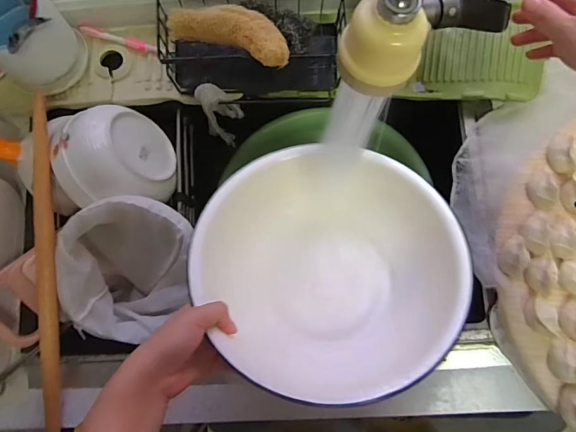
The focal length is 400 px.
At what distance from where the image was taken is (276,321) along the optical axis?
1.600 ft

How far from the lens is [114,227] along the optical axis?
508mm

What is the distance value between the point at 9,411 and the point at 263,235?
42.2 centimetres

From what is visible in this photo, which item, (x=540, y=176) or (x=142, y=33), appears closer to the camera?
(x=540, y=176)

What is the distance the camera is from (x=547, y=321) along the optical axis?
1.512 feet

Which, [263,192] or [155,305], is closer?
[263,192]

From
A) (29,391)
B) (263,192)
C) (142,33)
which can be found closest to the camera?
(263,192)

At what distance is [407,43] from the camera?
9.32 inches

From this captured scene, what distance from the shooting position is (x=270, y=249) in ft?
1.611

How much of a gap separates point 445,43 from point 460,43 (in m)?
0.019

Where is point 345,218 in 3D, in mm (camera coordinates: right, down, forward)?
(72, 4, 495)

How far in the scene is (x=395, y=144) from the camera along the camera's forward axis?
63.2 centimetres

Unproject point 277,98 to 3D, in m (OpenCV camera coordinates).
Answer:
(-0.015, -0.168, 0.569)

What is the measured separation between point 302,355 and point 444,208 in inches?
9.48

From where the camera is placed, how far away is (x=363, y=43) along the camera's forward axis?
239 millimetres

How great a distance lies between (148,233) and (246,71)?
10.36 inches

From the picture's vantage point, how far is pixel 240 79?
0.567 meters

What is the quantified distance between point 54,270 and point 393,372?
0.435 metres

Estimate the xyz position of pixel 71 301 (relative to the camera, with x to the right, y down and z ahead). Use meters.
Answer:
(-0.275, 0.109, 0.501)

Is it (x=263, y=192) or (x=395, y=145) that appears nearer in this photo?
(x=263, y=192)

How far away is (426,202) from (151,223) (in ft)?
1.090

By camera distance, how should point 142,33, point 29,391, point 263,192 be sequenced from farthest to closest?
point 142,33
point 29,391
point 263,192

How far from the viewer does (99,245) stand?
1.744 ft
